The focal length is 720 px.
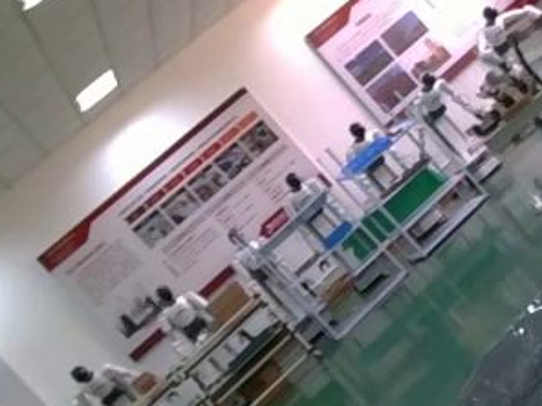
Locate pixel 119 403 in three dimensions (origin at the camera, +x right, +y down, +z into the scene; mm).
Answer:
(-1530, 2053, 7433)

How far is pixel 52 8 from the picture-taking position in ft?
19.611

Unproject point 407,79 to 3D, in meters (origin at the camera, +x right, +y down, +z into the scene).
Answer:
(1.490, -1.340, 7.796)

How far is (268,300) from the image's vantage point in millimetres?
7199

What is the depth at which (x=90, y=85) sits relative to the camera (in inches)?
300.05

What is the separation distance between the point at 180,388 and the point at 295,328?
132.1 centimetres

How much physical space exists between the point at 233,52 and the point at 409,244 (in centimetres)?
287.0

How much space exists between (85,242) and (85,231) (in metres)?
0.114

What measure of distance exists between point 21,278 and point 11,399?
1.236m

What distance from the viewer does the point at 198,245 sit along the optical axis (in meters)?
7.725

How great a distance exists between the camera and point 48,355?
7602 millimetres

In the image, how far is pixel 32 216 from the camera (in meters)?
7.850

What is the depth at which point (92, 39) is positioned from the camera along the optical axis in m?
6.871

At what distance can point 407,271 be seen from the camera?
7181mm

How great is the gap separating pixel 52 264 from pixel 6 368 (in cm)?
116.6

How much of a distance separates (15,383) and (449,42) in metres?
5.812

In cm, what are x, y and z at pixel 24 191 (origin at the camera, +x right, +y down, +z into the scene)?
(-256.0, -11.3, 788.8)

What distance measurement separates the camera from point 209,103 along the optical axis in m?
7.994
